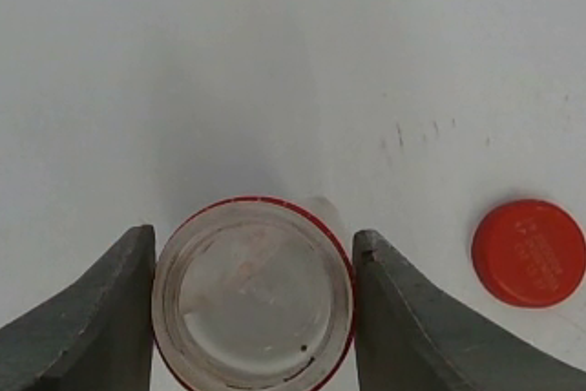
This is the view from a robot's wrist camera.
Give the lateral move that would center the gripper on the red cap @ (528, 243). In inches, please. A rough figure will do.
right by 4 inches
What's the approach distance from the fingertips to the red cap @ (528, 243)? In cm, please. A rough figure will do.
6 centimeters
